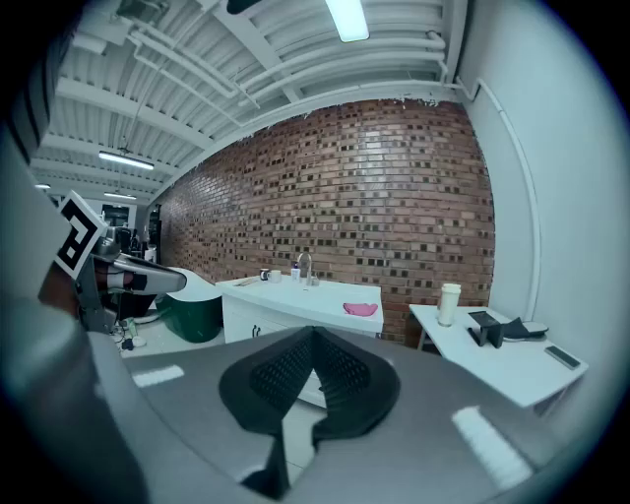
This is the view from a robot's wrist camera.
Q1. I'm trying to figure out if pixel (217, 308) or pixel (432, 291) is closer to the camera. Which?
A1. Pixel (432, 291)

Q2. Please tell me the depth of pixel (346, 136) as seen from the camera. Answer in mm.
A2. About 1053 mm

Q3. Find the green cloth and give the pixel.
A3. Not found

